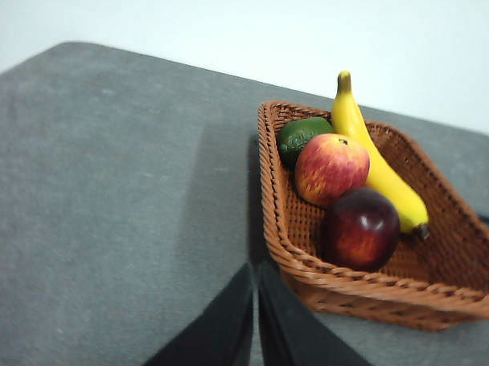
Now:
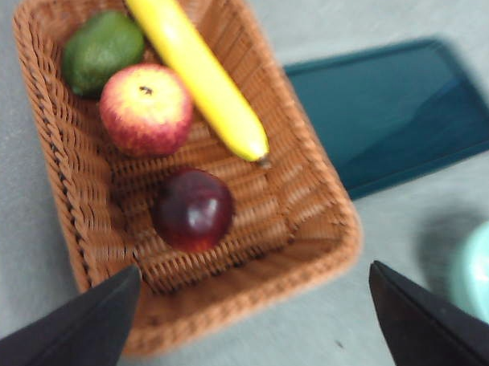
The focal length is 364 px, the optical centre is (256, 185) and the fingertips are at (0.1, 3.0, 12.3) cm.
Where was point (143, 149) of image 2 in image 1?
[324, 182]
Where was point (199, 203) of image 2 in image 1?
[371, 215]
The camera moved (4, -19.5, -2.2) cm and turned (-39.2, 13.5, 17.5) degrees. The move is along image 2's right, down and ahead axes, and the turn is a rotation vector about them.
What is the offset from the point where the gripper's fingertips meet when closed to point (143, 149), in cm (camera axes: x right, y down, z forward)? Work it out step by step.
In image 1: (324, 182)
Lens distortion: small
Without the rotation = (324, 182) rotated by (39.2, -13.5, -17.5) degrees = (190, -125)
Disparity in y = -125 − 149 = -274 px
Pixels from centre = -125 − 185 = -310 px
Depth = (focal length × move down − pixels from centre × move ahead) ÷ disparity = (364 × (-19.5) − (-310) × (-2.2)) ÷ (-274) = (-7098 − 682) ÷ (-274) = -7780 ÷ (-274) = 28.4 cm
Right of the camera = (x − centre x) × depth ÷ focal length = (143 − 256) × 28.4 ÷ 364 = -8.8 cm
Down from the camera = (y − centre y) × depth ÷ focal length = (149 − 185) × 28.4 ÷ 364 = -2.8 cm
Offset = (right, down, depth) − fingertips = (-8.8, -2.8, 28.4) − (0.1, 3.0, 12.3) = (-8.9, -5.8, 16.1) cm
Between the fingers? no
